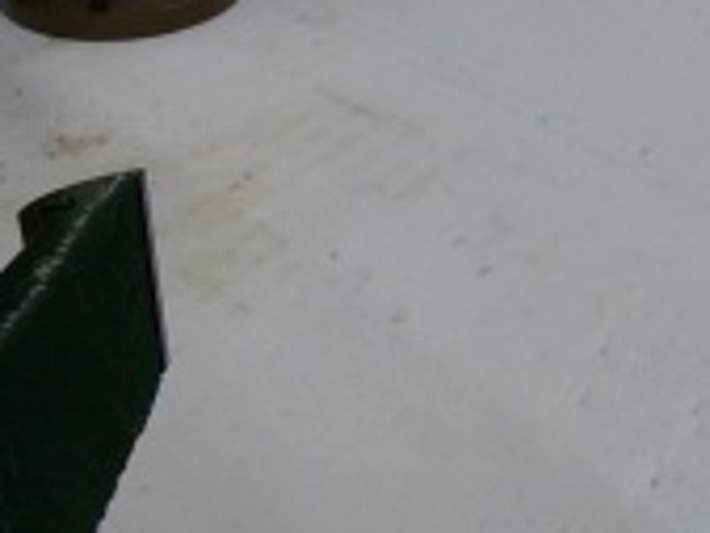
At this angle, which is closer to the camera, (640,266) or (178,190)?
(640,266)

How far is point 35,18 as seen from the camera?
14.59 inches

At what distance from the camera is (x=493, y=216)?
0.931 ft

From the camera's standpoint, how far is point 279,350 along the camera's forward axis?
24.1 cm

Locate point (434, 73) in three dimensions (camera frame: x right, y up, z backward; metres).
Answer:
(0.031, 0.074, -0.351)

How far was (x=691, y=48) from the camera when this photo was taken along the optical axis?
0.368 metres

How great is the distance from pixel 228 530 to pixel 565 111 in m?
0.202

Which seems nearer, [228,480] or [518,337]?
[228,480]

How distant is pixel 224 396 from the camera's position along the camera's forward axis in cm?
23.0

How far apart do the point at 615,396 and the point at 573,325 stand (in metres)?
0.026

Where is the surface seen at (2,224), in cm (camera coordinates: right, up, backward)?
(-10.6, 1.3, -28.1)

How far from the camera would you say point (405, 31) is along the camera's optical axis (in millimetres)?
377

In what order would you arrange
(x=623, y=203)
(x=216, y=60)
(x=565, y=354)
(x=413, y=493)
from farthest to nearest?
1. (x=216, y=60)
2. (x=623, y=203)
3. (x=565, y=354)
4. (x=413, y=493)

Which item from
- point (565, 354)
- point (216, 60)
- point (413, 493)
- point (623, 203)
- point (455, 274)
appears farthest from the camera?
point (216, 60)

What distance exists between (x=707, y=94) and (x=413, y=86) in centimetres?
11.2

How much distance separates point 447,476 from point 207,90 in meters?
0.189

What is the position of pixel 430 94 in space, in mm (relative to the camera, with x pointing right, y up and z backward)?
(29, 64, -339)

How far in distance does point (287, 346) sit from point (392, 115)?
118mm

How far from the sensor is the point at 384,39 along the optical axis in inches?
14.59

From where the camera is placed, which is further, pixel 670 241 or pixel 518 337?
pixel 670 241

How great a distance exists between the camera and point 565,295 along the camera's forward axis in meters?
0.256

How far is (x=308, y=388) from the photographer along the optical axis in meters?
0.231

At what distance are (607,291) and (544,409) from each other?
0.164 ft
